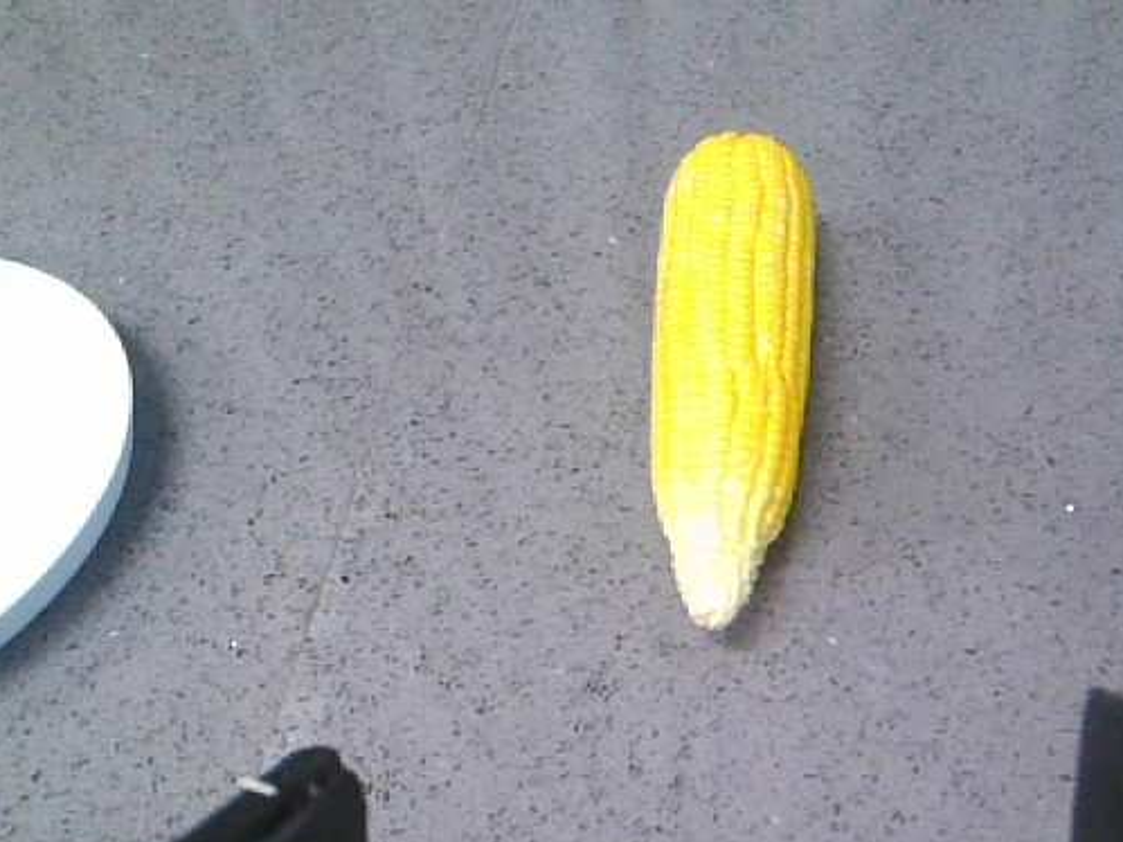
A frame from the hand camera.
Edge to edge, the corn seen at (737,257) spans 5 cm.
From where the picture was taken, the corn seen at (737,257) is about 34 cm away.
